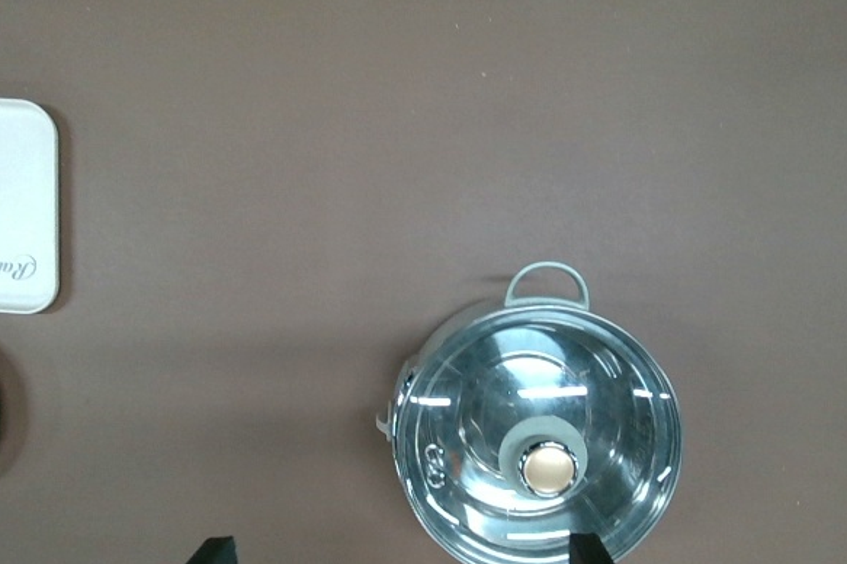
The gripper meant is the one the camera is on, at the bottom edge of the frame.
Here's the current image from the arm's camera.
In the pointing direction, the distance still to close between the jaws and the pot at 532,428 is 27.1 centimeters.
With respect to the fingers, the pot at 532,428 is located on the right.
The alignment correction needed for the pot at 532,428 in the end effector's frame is 8.5 centimeters right and 4.1 centimeters down.
